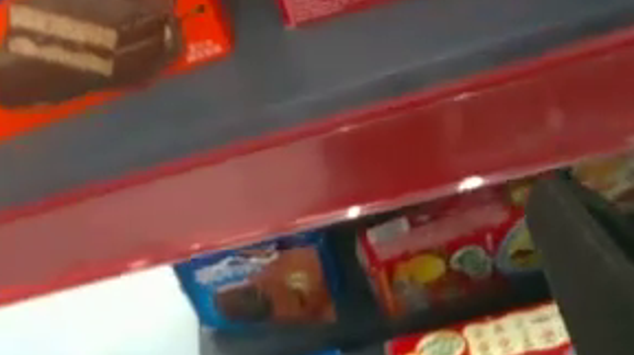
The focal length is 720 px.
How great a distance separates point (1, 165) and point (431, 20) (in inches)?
6.75

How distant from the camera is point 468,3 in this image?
266 mm

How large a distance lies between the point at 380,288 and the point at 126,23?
15.79 inches

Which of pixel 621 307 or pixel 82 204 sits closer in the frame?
pixel 621 307

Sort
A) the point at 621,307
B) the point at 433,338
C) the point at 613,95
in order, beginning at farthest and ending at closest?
the point at 433,338 > the point at 613,95 > the point at 621,307

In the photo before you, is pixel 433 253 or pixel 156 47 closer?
pixel 156 47

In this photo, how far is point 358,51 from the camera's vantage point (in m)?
0.264

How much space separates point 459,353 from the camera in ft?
1.721

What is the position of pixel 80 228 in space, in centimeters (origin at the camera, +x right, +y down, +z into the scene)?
(-9.1, 2.0, 26.6)

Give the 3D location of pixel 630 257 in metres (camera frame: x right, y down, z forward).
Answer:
(0.044, 0.012, 0.111)

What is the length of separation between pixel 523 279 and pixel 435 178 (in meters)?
0.389

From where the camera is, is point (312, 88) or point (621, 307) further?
point (312, 88)

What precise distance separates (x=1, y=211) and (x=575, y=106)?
0.207 metres

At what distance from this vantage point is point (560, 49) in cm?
25.0

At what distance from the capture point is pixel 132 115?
27.1 centimetres

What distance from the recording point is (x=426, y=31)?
26.2 centimetres

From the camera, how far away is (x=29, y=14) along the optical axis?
24.4 centimetres

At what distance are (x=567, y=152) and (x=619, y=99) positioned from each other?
0.074ft

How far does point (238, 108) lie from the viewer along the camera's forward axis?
261 millimetres

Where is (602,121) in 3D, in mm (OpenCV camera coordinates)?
(92, -18, 258)

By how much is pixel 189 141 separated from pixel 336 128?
2.07 inches

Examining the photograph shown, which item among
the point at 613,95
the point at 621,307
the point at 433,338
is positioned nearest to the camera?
the point at 621,307

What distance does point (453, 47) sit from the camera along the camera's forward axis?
0.837 feet
